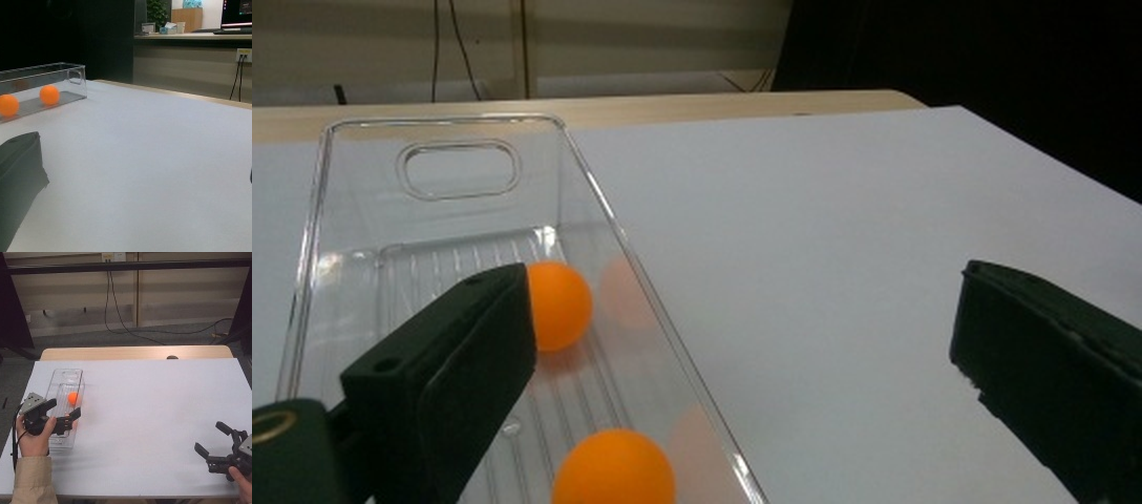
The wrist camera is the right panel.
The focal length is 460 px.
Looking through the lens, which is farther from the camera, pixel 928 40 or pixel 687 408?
pixel 928 40

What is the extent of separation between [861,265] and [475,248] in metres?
0.244

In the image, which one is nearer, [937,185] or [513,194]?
[513,194]

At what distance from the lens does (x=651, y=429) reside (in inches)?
7.68

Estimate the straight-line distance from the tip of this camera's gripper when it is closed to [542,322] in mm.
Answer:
112

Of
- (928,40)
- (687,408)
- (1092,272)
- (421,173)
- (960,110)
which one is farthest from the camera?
(928,40)

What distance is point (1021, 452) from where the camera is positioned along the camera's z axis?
224 mm

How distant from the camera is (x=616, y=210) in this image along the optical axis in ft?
0.991

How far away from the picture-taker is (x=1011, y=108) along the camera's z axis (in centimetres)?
96.6

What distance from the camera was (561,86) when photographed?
1.444m

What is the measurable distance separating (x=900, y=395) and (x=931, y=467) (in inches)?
1.43

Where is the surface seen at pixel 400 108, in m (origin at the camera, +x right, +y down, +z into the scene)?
(-0.254, -0.123, 0.386)

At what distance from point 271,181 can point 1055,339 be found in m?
0.359

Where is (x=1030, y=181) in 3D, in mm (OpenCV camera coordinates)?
(349, -74, 474)

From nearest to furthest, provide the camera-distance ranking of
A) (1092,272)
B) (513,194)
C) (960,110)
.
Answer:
(513,194)
(1092,272)
(960,110)

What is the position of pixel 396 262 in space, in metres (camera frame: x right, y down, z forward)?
(-0.157, 0.005, 0.236)

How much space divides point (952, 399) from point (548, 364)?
0.207 meters

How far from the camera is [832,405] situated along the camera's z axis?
0.222m

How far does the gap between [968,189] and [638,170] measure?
315mm

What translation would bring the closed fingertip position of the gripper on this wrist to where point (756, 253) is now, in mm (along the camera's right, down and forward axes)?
(29, -7, 186)

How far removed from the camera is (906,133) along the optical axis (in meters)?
0.502

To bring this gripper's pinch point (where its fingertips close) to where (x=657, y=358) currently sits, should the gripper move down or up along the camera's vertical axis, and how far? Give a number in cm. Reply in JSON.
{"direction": "down", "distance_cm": 3.0}

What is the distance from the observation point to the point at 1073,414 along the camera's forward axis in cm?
6.4

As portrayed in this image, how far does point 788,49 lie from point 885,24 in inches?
10.40

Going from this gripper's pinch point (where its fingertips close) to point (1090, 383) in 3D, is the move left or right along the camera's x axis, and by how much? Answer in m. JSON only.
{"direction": "right", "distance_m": 0.043}

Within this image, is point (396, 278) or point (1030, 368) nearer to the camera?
point (1030, 368)

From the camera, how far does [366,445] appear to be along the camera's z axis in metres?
0.057
